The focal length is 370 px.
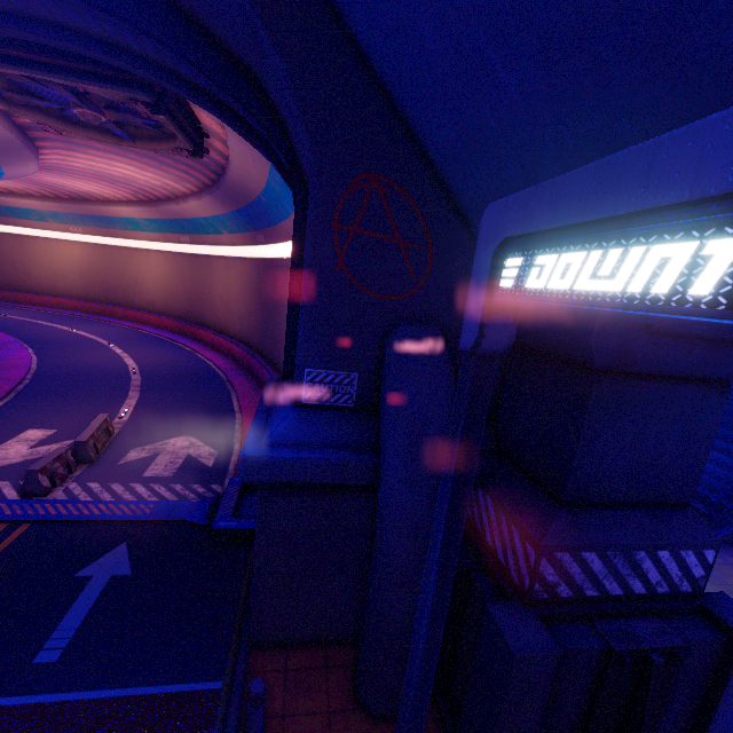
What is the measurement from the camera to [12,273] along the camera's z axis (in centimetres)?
4141

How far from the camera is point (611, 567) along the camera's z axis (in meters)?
5.02

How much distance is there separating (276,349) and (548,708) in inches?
757

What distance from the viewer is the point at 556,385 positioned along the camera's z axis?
525 centimetres

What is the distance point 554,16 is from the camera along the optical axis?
266 cm

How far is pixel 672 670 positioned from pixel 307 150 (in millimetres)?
8761

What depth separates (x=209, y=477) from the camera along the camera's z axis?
12.2m

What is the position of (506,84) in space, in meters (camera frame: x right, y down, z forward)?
(1.31, -2.64, 3.43)

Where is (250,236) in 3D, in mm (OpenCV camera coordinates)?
(-7687, -8596, 24234)

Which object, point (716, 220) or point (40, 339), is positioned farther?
point (40, 339)

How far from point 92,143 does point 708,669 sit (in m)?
27.2

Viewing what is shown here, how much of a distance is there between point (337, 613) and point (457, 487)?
555cm

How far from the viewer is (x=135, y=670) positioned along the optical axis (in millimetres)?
6242

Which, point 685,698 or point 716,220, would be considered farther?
point 685,698

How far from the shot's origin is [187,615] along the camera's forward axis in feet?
24.0

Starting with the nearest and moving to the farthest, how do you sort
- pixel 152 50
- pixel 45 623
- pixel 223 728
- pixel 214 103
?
pixel 223 728 → pixel 45 623 → pixel 152 50 → pixel 214 103

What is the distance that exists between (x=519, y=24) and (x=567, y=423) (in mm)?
4328

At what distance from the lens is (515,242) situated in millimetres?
2133

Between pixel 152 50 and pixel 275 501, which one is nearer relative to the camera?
pixel 275 501

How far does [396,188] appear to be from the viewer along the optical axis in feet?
18.5

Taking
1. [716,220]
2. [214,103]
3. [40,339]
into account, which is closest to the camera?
[716,220]

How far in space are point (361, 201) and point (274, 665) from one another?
795 centimetres

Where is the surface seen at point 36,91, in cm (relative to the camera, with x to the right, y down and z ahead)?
(-1050, -875, 1165)
